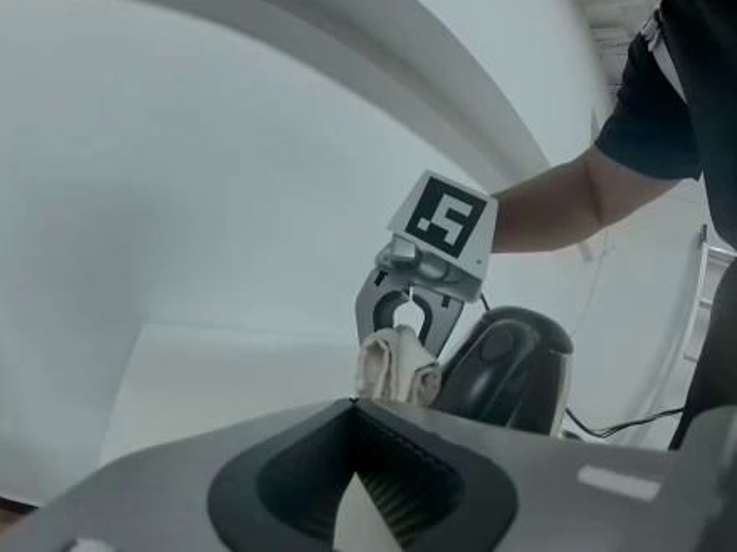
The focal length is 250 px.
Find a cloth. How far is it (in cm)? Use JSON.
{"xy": [398, 363], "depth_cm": 19.5}
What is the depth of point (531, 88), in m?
0.53
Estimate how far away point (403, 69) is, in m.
0.48
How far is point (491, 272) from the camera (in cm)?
89.8
